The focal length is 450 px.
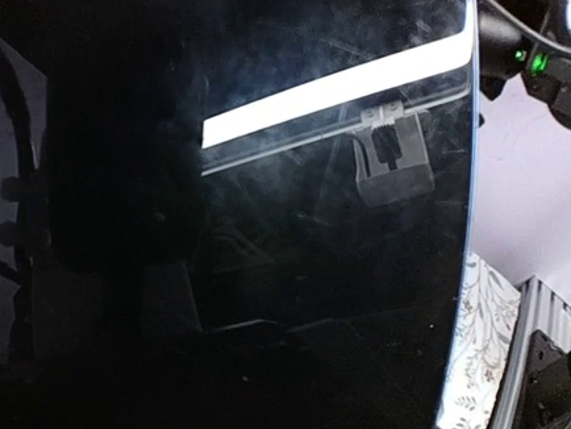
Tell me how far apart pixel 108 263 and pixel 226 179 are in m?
0.02

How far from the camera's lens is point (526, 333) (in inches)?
20.30

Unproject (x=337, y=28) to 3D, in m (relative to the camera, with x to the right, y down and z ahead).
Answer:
(0.007, -0.023, 0.052)

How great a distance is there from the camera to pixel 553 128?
510 millimetres

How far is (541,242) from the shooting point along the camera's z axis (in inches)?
23.10

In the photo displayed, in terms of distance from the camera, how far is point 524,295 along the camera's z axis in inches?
23.35

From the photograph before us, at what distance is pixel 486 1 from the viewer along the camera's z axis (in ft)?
0.78

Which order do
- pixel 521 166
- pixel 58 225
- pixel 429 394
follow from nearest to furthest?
pixel 58 225 → pixel 429 394 → pixel 521 166

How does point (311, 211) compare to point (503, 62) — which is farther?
point (503, 62)

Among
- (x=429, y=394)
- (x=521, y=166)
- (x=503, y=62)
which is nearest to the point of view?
(x=429, y=394)

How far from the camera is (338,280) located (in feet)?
0.19

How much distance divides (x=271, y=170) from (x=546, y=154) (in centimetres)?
59.8

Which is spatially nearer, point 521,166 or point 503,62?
point 503,62

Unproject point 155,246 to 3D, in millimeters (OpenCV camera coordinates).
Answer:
(-15, 4, 51)

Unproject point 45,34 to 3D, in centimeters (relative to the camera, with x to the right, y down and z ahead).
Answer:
(-2.7, -2.1, 4.3)

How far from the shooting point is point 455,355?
44.3cm

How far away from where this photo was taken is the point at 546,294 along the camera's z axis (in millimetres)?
596

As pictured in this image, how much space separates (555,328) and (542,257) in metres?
0.11

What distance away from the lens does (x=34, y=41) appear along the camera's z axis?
0.04 meters

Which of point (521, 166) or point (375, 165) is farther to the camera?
point (521, 166)

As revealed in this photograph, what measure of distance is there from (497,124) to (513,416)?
0.36 metres

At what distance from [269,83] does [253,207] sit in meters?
0.01
